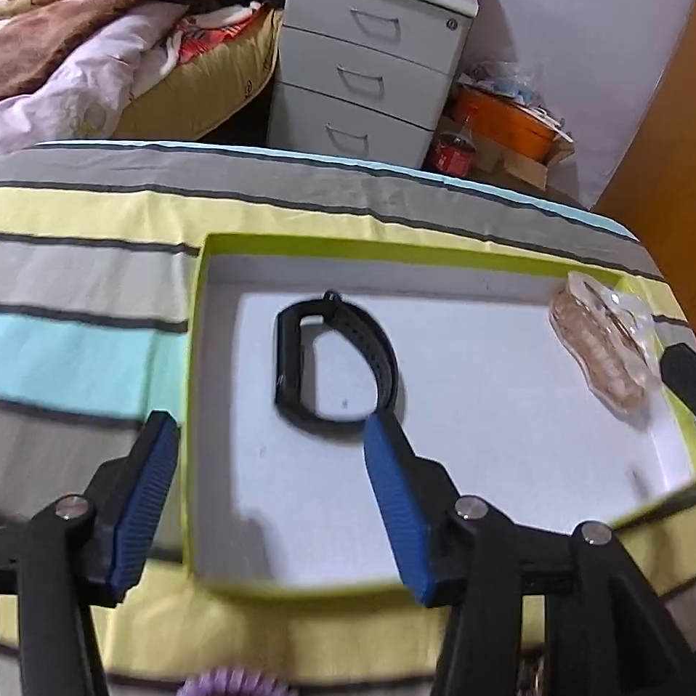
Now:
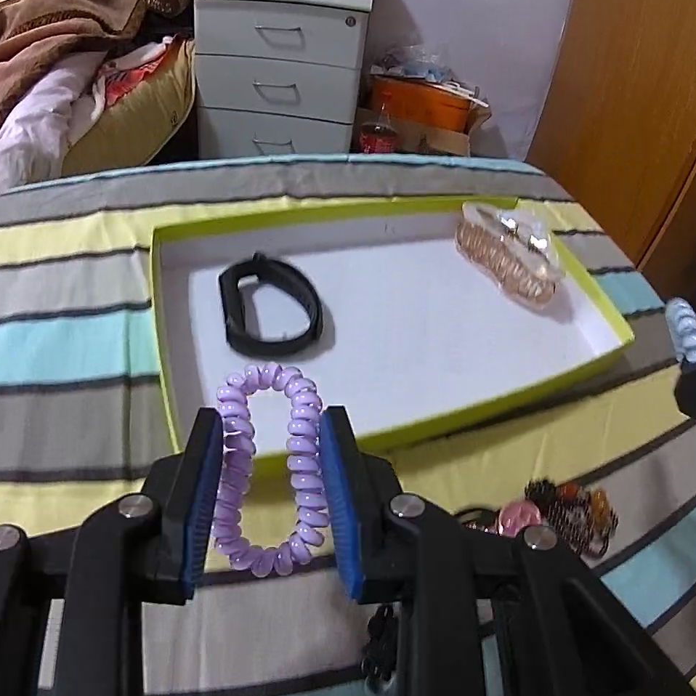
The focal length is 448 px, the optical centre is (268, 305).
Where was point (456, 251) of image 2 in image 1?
[549, 324]
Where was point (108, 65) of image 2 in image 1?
[188, 20]
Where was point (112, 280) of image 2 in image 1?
[145, 285]
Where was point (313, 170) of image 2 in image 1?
[403, 188]
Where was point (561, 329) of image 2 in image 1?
[637, 440]
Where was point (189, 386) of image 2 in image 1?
[215, 448]
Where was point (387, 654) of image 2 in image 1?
out of view
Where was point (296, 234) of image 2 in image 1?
[380, 272]
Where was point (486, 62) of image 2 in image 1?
[577, 95]
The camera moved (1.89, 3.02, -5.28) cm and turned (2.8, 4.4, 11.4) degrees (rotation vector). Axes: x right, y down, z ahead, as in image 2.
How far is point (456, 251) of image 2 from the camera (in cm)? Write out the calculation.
In image 1: (549, 324)
Lens distortion: too large to triangulate
Depth by eye ≈ 30.5 cm
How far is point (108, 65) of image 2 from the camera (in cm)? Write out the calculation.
In image 1: (188, 20)
Lens distortion: too large to triangulate
Depth by eye ≈ 81.6 cm
